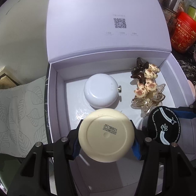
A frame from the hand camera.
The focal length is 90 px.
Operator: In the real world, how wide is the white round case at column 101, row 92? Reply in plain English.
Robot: That'd be about 48mm.
